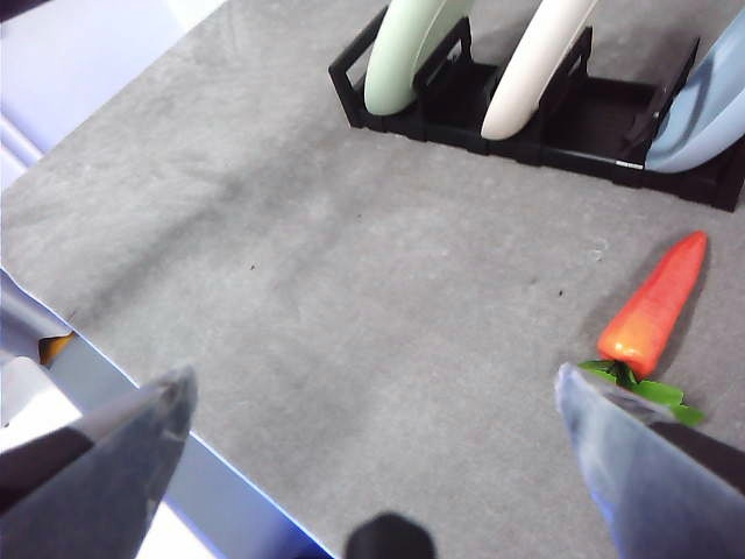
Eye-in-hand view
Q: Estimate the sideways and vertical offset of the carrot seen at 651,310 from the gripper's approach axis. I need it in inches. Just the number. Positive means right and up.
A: 7.3, -3.1
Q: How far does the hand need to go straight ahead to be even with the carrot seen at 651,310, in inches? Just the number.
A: 8.4
